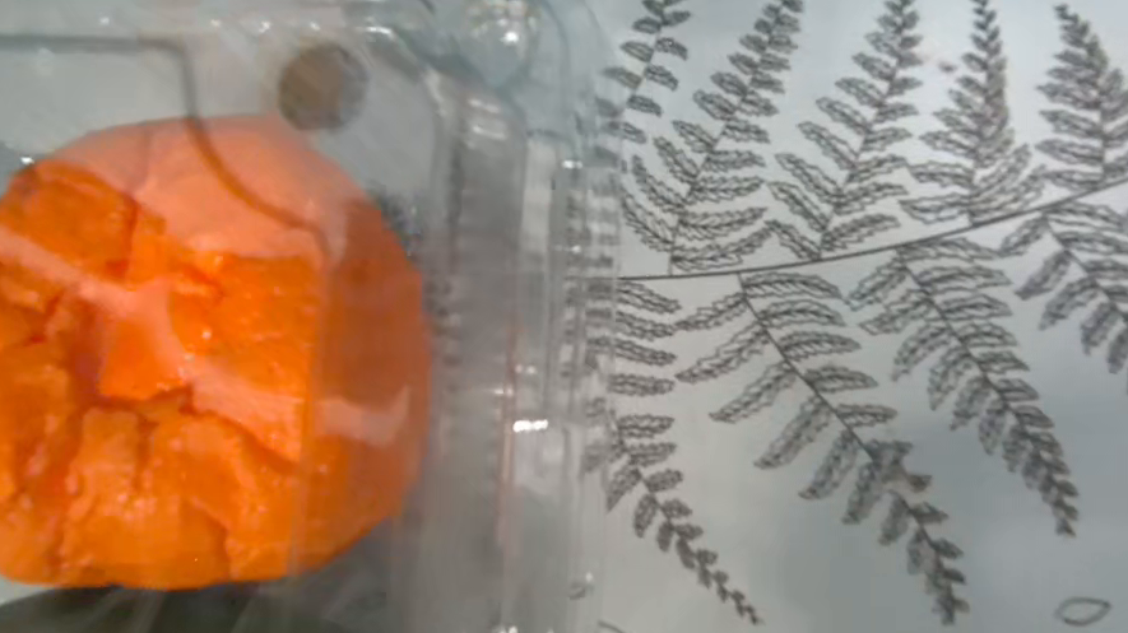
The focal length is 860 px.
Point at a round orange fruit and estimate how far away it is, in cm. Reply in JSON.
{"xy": [171, 364], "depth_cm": 10.8}
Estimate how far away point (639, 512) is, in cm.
13.8
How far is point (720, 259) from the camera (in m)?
0.14
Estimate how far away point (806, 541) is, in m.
0.13
